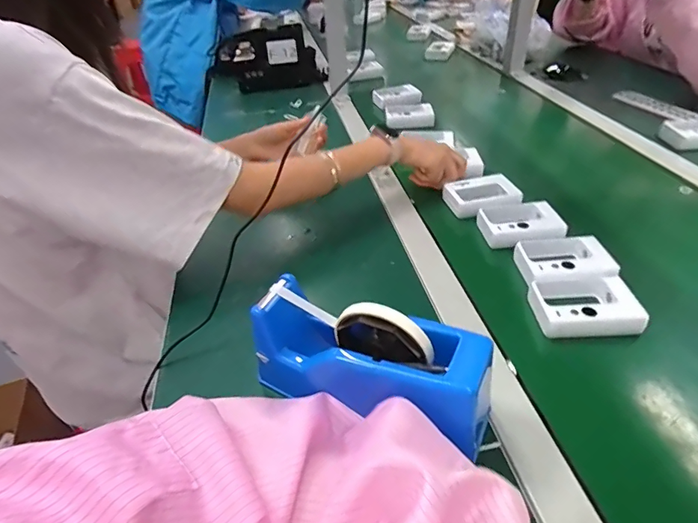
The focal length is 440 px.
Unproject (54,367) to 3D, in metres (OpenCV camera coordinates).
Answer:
(-0.387, 0.140, 0.569)

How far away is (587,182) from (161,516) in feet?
4.229

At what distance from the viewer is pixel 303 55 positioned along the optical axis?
3.750ft

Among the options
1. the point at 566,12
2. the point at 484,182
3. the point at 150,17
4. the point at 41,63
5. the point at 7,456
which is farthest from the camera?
the point at 150,17

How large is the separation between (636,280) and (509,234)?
0.803 m

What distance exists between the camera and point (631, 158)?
3.731 feet

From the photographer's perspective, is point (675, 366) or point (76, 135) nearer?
point (76, 135)

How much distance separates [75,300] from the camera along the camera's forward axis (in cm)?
53.6

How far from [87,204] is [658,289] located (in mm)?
1221

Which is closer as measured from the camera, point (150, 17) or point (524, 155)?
point (524, 155)

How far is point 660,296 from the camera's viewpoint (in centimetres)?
109.1

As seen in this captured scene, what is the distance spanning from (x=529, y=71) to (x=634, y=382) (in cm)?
83.9

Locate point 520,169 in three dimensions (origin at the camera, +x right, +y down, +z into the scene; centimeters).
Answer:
(51.5, -27.8, 133.5)

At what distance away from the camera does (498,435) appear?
371mm

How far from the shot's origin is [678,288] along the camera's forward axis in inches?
41.54

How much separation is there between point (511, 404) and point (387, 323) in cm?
14.8

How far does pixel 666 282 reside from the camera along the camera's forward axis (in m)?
1.080

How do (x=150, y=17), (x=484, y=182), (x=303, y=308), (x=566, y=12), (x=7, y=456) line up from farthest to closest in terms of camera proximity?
(x=150, y=17), (x=566, y=12), (x=484, y=182), (x=303, y=308), (x=7, y=456)

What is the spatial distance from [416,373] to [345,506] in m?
0.108

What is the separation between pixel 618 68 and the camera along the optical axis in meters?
1.140

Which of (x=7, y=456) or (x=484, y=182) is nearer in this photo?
(x=7, y=456)

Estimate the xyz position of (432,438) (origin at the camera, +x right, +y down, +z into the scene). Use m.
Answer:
(0.055, 0.116, 0.291)

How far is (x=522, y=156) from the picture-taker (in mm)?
1322
